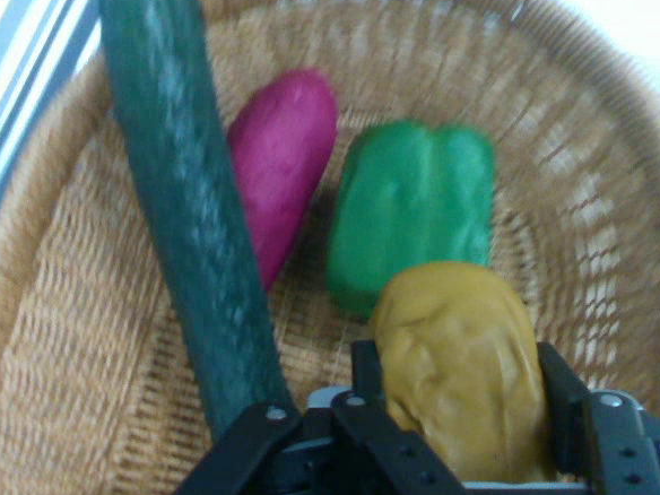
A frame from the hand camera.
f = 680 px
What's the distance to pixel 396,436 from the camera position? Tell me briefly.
The camera is separated from pixel 396,436 by 114 millimetres.
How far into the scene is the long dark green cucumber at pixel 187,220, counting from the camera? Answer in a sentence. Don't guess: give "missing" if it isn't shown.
The long dark green cucumber at pixel 187,220 has a depth from the camera of 250 millimetres.
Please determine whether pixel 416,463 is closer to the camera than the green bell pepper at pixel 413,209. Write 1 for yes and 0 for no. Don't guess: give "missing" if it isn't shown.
1
